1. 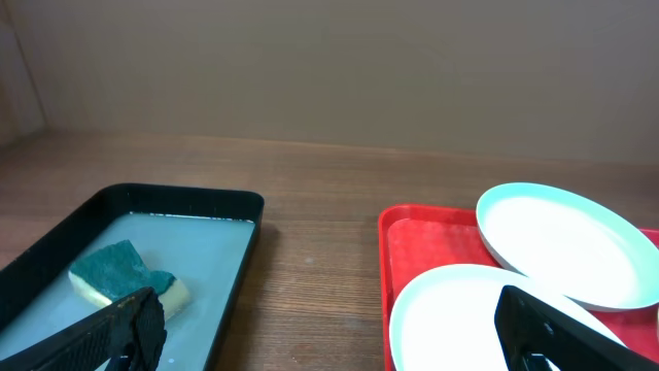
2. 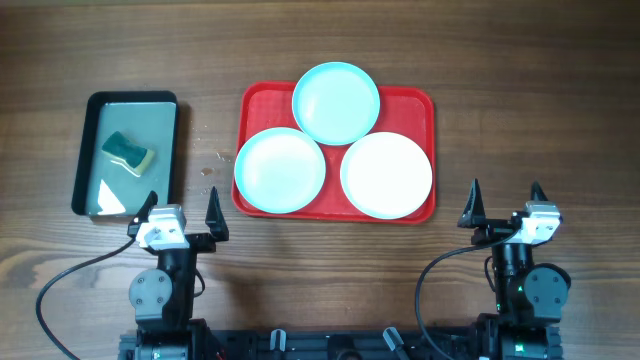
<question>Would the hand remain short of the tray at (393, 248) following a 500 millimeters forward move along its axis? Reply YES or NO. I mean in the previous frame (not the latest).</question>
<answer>NO</answer>
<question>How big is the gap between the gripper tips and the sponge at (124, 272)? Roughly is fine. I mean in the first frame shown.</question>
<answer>The fingertips are 259 millimeters from the sponge at (124, 272).</answer>
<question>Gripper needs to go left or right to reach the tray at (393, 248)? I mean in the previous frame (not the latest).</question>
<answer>That's right.</answer>
